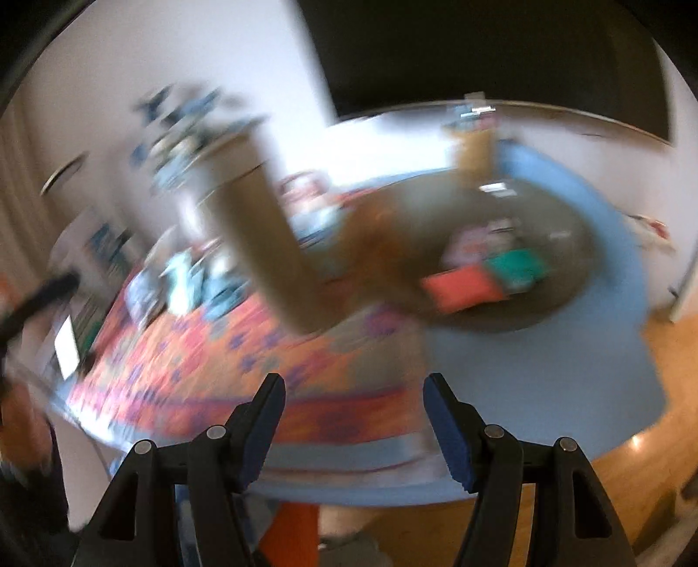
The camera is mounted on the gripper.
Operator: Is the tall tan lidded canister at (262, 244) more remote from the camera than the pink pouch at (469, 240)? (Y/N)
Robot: N
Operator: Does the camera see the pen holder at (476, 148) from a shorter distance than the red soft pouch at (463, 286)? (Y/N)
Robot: N
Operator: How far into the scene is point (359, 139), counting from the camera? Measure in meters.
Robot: Looks like 0.501m.
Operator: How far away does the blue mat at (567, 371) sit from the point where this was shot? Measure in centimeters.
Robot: About 18.2cm.
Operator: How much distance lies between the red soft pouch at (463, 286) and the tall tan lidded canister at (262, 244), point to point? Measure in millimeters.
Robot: 194mm
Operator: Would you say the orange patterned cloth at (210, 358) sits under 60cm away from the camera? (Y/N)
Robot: Y
